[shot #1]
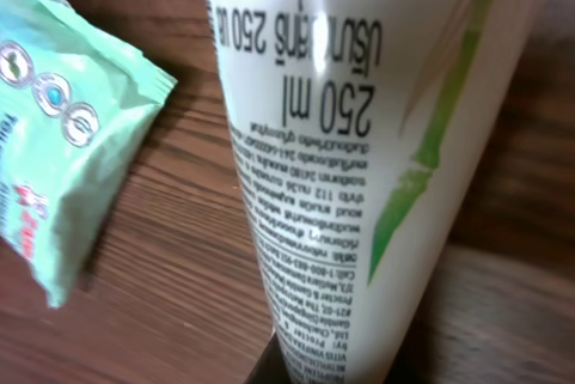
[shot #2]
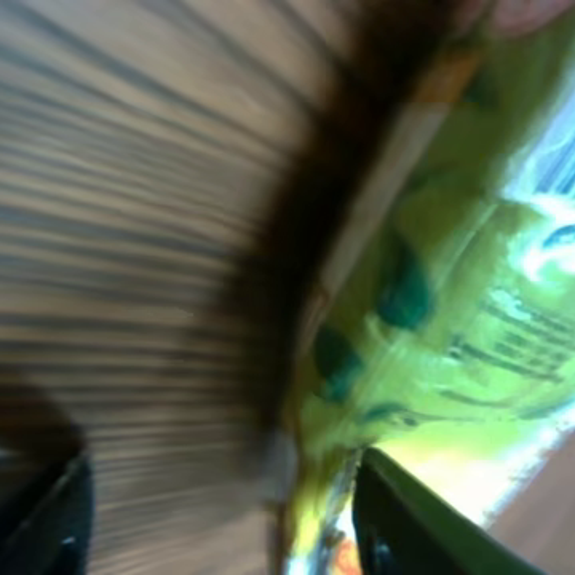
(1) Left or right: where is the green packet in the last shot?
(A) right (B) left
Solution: A
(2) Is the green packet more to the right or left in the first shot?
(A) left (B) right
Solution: A
